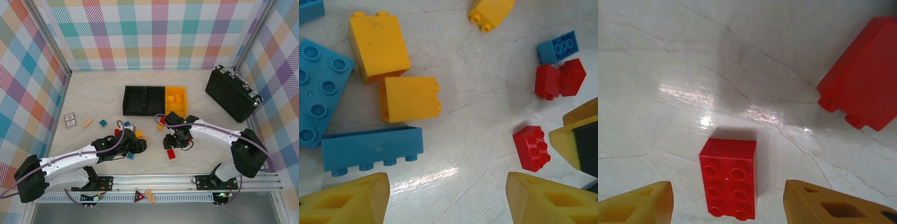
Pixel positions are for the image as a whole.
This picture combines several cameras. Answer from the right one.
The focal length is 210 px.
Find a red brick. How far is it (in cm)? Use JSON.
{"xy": [729, 180], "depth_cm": 12.2}
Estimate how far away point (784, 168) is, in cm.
13.3
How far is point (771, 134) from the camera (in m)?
0.126
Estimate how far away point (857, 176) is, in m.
0.124
